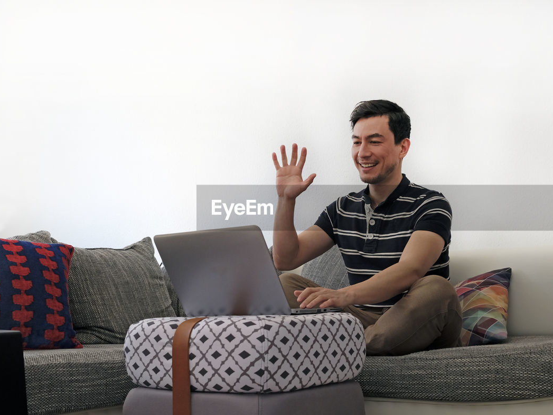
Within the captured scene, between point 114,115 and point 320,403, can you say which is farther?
point 114,115

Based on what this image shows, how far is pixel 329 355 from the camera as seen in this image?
1278 millimetres

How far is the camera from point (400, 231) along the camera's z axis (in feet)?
6.11

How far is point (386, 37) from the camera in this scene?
8.61 feet

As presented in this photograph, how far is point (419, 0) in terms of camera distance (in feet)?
8.50

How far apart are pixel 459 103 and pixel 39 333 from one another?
5.99 feet

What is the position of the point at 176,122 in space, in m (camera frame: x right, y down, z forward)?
(-0.47, -0.40, 2.81)

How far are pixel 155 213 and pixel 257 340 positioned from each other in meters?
1.72

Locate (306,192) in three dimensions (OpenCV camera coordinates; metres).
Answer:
(0.14, -0.07, 2.71)

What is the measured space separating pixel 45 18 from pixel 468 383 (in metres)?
2.51

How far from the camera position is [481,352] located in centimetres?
143

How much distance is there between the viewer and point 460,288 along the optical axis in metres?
2.02

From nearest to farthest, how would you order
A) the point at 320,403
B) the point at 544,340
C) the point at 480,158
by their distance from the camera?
the point at 320,403 → the point at 544,340 → the point at 480,158

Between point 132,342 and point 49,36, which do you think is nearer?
point 132,342

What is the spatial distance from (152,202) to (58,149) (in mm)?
507

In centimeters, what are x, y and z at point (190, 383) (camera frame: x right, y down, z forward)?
(-17, 36, 122)

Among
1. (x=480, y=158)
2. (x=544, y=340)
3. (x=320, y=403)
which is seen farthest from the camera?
(x=480, y=158)

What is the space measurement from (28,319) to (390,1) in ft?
6.42

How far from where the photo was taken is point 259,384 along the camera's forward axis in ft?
3.82

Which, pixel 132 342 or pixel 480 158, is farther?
pixel 480 158

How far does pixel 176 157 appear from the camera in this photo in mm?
2798

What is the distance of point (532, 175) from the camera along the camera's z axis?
238 cm

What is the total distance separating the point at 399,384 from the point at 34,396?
0.88 metres
